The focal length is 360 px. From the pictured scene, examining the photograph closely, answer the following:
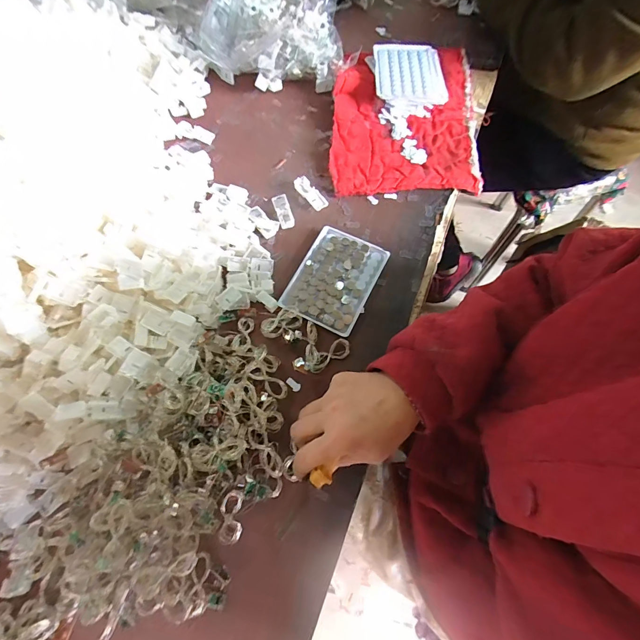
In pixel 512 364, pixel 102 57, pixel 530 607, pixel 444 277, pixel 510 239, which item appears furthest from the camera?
pixel 444 277

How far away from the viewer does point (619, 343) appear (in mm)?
231

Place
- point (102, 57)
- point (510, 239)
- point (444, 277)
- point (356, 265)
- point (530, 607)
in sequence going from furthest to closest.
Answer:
point (444, 277) → point (510, 239) → point (102, 57) → point (356, 265) → point (530, 607)

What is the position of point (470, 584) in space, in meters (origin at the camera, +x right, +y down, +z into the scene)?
(0.152, 0.266, 0.366)

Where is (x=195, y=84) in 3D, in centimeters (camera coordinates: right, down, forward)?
(-20.0, -37.8, 56.4)

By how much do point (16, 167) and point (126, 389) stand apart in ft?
0.84

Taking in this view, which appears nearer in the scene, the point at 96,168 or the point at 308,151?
the point at 96,168

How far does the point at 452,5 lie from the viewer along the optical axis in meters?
0.64

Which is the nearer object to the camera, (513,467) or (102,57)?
(513,467)

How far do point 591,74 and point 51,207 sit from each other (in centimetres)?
76.3

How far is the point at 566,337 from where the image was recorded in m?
0.26

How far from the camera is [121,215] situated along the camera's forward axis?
1.325 ft

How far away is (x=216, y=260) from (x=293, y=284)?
98 millimetres

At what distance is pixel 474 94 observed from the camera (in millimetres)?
557

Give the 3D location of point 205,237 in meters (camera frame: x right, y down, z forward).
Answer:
(-0.140, -0.101, 0.434)

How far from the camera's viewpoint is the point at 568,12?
20.86 inches

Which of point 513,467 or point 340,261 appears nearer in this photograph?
point 513,467

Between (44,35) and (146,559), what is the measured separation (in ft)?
2.25

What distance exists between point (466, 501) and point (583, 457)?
0.701ft

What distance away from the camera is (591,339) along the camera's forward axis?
0.25m

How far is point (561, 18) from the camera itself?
0.53 metres

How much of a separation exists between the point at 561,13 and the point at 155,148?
2.102 ft

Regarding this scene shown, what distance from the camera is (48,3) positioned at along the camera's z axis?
1.693 ft
